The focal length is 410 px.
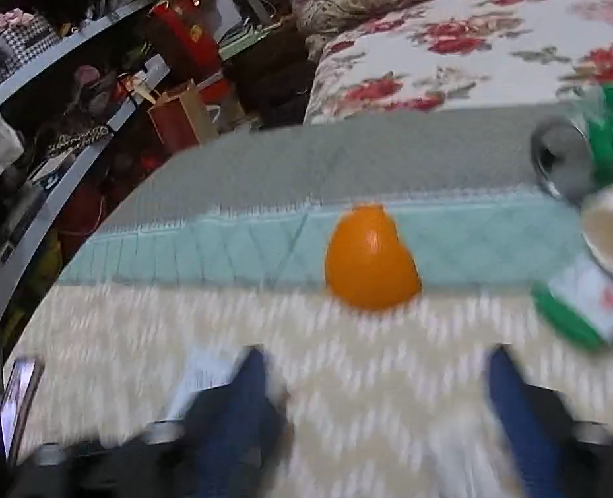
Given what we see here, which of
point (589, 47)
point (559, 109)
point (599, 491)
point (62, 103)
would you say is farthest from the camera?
point (62, 103)

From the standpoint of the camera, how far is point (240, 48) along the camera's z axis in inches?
65.49

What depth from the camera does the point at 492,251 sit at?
231 millimetres

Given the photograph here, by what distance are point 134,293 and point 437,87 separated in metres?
0.520

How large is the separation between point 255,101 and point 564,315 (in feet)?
6.098

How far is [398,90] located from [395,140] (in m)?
0.302

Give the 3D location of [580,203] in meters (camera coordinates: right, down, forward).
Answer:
(0.179, -0.032, 0.224)

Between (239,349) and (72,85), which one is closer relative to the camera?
(239,349)

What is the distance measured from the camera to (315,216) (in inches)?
13.21

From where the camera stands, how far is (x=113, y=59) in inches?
61.09

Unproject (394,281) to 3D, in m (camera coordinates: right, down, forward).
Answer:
(0.050, 0.019, 0.231)

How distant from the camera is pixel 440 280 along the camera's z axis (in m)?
0.234

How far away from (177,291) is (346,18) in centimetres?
105.5

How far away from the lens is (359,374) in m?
0.214

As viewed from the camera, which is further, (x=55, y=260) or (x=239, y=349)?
(x=55, y=260)

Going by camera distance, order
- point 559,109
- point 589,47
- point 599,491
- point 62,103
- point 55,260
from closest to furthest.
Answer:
1. point 599,491
2. point 559,109
3. point 589,47
4. point 55,260
5. point 62,103

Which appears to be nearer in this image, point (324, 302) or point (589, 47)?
point (324, 302)

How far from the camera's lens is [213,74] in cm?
178.6

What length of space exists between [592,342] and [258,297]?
0.220 metres

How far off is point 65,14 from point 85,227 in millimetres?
872

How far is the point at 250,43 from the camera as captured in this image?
1.647m

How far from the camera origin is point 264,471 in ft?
0.643

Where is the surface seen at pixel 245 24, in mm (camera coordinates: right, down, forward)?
(-343, -1105, 1788)
